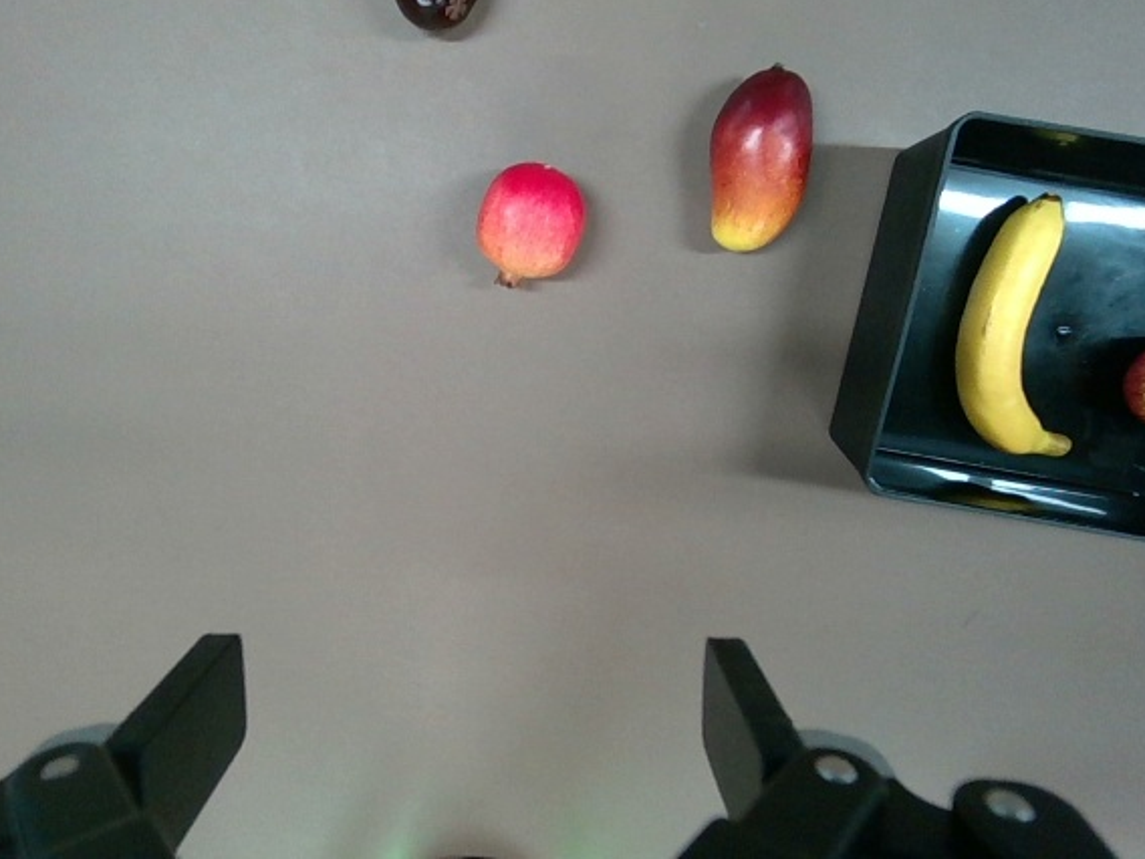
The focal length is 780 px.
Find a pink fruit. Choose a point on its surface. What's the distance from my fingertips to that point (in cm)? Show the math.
Where the fingertips would meet: at (473, 679), depth ≈ 16.4 cm
Pink fruit: at (531, 218), depth ≈ 51.4 cm
Forward = object depth − fingertip depth = 51.4 − 16.4 = 35.0 cm
Right of the fingertips ≈ 1.6 cm
Down from the fingertips ≈ -17.1 cm
Straight-line distance = √(forward² + right² + down²) = √(35.0² + 1.6² + (-17.1)²) = 39.0 cm
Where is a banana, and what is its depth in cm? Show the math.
Pixel: (1006, 285)
Edges: (1007, 220), (1015, 451)
Apparent size = √((1015 − 1007)² + (451 − 220)²) = 231 px
Real size ≈ 16.7 cm
Distance = focal length × real size / apparent size = 780 × 16.7 / 231 = 56.4 cm
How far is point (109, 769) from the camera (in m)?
0.104
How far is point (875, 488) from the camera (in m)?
0.502
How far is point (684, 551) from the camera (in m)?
0.626
